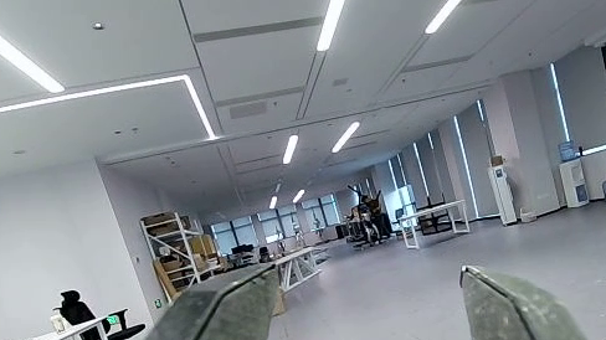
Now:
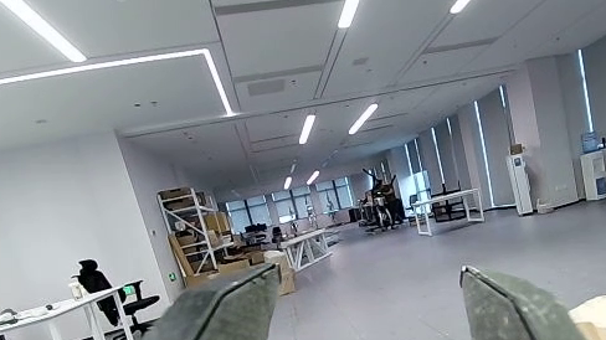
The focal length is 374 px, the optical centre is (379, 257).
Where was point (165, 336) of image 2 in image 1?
on the gripper
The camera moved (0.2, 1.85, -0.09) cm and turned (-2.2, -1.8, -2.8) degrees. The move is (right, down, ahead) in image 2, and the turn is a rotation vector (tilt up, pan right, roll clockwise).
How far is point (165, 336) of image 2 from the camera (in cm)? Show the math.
Match in image 1: it moves with the camera, so can't triangulate
Depth by eye ≈ 6.3 cm
